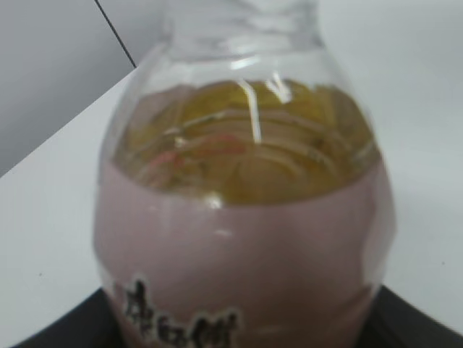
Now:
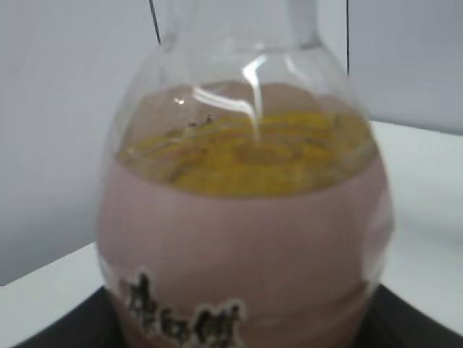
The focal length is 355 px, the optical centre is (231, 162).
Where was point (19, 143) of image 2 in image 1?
out of view
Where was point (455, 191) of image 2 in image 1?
out of view
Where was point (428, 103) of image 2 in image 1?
out of view
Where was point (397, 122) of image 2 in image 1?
out of view
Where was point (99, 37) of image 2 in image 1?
out of view
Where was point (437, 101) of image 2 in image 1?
out of view
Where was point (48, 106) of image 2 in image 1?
out of view
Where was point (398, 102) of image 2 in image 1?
out of view
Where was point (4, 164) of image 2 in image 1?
out of view
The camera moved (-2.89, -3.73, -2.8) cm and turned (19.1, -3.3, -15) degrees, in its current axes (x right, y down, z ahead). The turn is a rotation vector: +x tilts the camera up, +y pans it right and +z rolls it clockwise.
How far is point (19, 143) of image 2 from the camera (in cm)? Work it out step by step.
In image 1: out of view, so can't triangulate
Depth ≈ 46.2 cm
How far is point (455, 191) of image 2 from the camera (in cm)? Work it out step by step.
In image 1: out of view, so can't triangulate
Depth ≈ 47.8 cm
